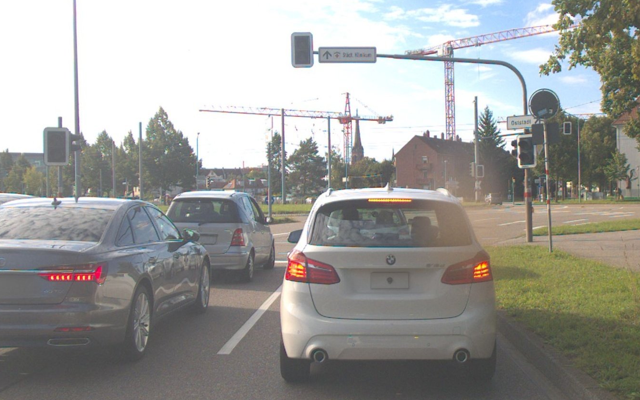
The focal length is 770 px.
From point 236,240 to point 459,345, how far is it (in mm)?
8132

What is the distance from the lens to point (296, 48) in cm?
2322

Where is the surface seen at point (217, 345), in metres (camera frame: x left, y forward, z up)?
(1.06, 8.08, -1.43)

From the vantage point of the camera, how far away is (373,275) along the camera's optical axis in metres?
5.85

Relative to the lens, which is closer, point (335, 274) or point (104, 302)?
point (335, 274)

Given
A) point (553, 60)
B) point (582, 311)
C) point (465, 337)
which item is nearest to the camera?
point (465, 337)

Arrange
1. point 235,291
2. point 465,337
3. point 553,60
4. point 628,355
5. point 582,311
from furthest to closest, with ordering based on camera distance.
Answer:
point 235,291
point 553,60
point 582,311
point 628,355
point 465,337

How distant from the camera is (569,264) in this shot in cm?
1387

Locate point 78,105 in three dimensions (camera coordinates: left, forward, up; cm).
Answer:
(828, 2726, 308)

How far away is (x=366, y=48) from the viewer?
923 inches

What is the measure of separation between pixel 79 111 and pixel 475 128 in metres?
42.4

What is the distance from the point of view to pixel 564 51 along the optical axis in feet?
30.7

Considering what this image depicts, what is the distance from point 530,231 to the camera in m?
29.4

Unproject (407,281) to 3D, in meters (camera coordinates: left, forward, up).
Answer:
(-0.67, 5.83, -0.59)

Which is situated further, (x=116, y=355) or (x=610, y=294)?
(x=610, y=294)

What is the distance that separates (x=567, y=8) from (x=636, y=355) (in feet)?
16.4

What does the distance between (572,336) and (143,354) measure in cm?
399

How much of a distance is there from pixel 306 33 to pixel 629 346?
17827 millimetres

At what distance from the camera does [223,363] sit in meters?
7.22

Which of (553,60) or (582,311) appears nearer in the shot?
(582,311)

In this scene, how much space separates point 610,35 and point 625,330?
407cm

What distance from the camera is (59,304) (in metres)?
6.40

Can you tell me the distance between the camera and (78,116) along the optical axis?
2725 cm
